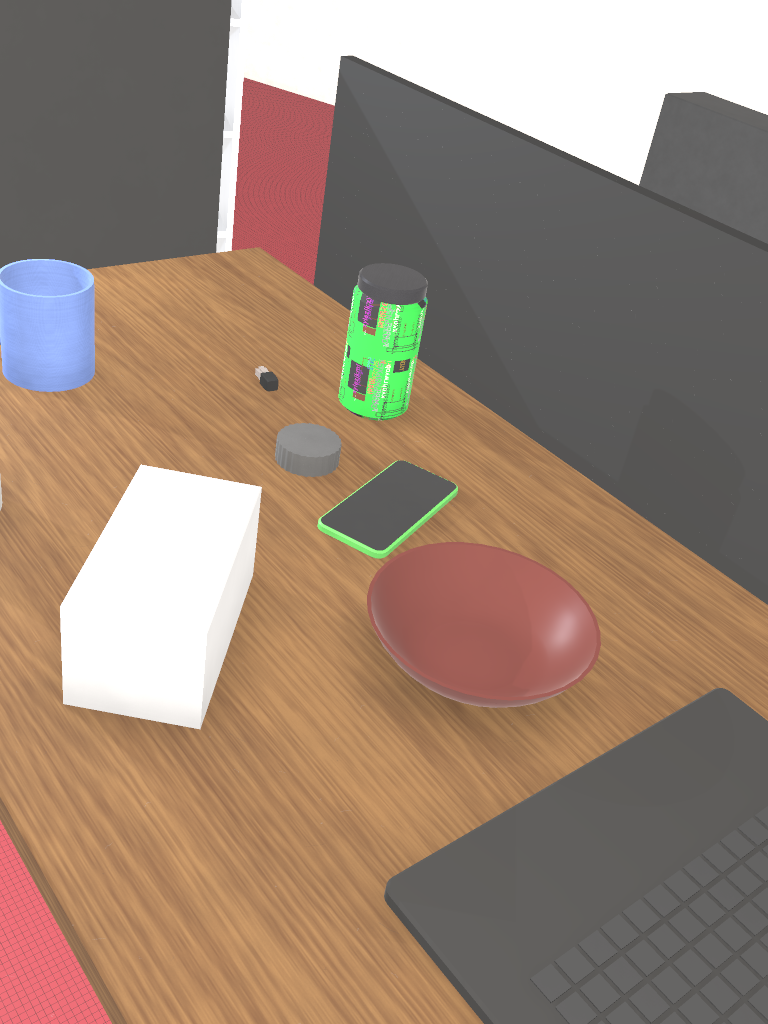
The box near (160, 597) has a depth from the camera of 26 in.
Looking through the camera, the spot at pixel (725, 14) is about 146 in away.
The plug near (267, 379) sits 42 in from the camera.
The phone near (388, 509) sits 36 in from the camera.
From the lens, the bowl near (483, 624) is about 32 in away.
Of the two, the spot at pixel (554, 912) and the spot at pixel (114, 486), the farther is the spot at pixel (114, 486).
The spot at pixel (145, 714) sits 27 in from the camera.
